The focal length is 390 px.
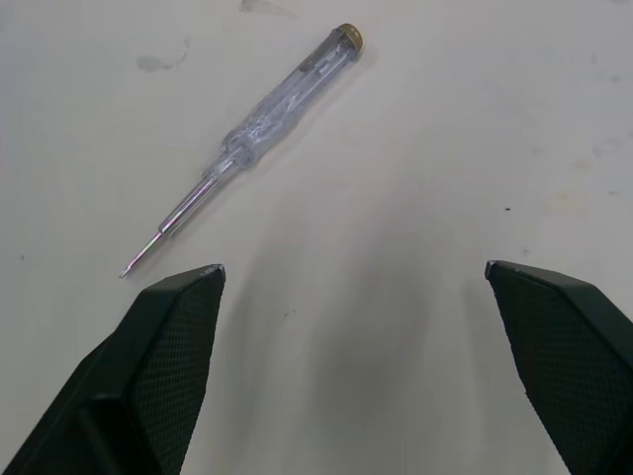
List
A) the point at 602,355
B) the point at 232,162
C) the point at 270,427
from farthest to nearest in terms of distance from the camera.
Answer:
the point at 232,162
the point at 270,427
the point at 602,355

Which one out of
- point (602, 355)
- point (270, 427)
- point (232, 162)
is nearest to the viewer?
point (602, 355)

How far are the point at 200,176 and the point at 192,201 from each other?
0.01 m

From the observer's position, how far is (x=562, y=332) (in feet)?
0.23

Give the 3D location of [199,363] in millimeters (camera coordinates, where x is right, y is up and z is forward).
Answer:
(-25, -27, 81)

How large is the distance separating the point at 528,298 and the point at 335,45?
12.5 cm

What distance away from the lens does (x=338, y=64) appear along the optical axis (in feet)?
0.52

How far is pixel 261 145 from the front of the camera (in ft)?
0.50

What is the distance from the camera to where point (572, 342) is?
6.8cm

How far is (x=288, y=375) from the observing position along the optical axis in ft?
0.42

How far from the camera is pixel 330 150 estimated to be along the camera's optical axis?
0.16 metres

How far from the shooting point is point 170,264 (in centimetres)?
14.8

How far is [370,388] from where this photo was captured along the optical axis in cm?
12.1

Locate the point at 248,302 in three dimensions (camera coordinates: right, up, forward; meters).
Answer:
(-0.024, -0.023, 0.138)

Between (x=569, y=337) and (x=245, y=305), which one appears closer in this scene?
(x=569, y=337)

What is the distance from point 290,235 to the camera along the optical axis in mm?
146

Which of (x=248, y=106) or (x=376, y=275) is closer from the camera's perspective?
(x=376, y=275)

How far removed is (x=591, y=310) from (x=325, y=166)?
4.25 inches

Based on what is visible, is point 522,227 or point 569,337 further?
point 522,227

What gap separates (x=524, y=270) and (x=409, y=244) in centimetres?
5.3

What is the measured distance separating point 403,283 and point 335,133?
0.227ft

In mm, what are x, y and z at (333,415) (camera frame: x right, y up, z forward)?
(5, -55, 120)
